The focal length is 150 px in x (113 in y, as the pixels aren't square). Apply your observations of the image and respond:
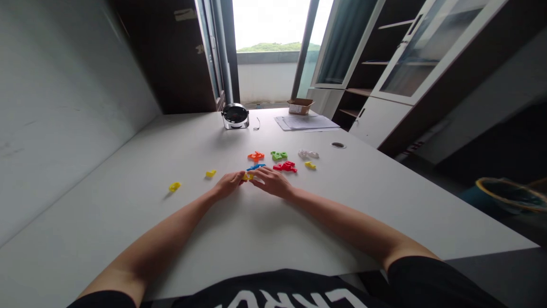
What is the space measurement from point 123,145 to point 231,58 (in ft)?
5.74

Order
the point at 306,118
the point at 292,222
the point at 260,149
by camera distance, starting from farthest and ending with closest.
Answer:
the point at 306,118
the point at 260,149
the point at 292,222

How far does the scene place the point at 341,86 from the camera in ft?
6.29

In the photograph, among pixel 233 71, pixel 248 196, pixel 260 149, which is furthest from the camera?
pixel 233 71

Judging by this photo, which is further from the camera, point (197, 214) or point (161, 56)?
point (161, 56)

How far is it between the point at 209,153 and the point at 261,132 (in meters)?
0.33

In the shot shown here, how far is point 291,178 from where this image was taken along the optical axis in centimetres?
55.0

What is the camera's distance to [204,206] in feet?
1.22

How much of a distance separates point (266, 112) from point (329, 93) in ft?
4.32

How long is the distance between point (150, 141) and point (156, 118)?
0.46 meters

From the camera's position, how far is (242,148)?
0.69 m

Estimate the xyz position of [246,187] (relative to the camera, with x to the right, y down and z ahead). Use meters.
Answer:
(-0.091, 0.146, 0.494)

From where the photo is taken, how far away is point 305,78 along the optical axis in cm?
229.8

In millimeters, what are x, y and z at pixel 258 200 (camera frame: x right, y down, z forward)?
(-46, 183, 456)

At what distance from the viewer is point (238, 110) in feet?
2.56

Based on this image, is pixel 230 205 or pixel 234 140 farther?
pixel 234 140

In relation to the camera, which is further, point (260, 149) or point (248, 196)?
point (260, 149)

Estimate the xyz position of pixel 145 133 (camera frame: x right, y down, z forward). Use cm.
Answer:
(-74.6, -15.4, 73.9)

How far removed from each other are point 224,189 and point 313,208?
238 mm

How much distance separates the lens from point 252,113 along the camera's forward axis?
1083 mm

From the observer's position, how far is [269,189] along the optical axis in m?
0.43

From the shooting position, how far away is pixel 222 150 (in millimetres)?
662

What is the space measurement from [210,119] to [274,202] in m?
0.85
